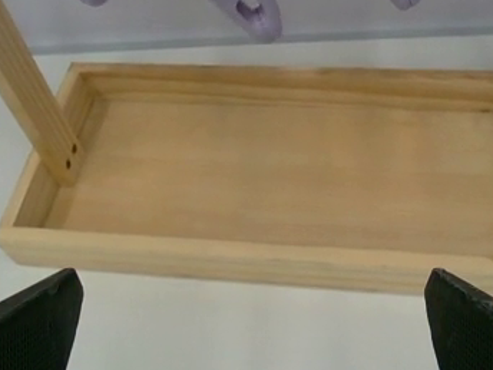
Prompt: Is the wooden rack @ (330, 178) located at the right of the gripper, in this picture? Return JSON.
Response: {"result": true}

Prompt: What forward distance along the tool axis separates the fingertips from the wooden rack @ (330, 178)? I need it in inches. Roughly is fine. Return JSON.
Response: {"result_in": 12}

